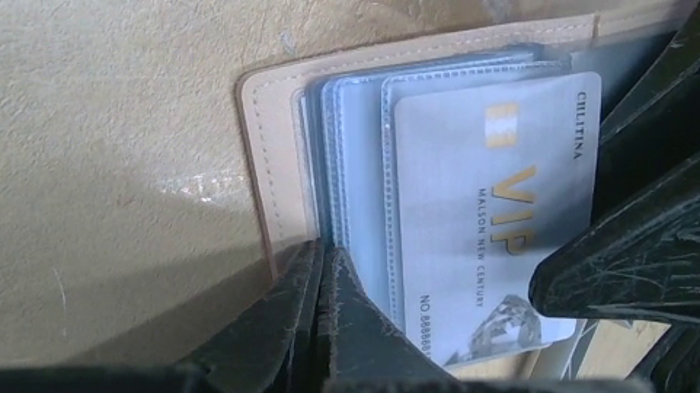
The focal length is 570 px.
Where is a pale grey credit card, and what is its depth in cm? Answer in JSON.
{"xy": [495, 159], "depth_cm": 14.5}
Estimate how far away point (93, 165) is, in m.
0.112
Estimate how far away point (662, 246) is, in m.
0.131
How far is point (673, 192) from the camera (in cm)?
12.7
